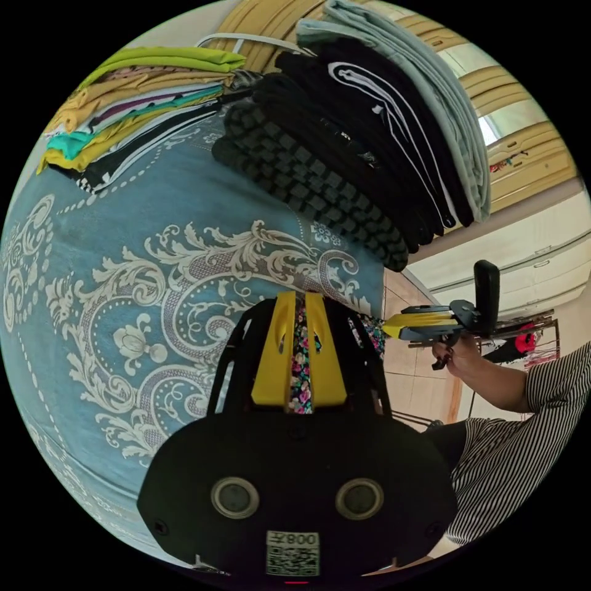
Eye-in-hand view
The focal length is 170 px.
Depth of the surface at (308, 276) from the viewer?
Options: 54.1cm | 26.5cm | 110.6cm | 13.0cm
26.5cm
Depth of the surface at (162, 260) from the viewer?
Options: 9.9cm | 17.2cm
17.2cm
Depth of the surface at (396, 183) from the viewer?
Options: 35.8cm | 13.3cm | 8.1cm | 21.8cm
21.8cm
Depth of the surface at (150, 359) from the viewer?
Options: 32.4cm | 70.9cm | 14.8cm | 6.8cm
14.8cm
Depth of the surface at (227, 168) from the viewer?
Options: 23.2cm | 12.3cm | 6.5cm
23.2cm
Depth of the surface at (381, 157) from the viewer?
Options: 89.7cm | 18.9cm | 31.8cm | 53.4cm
18.9cm
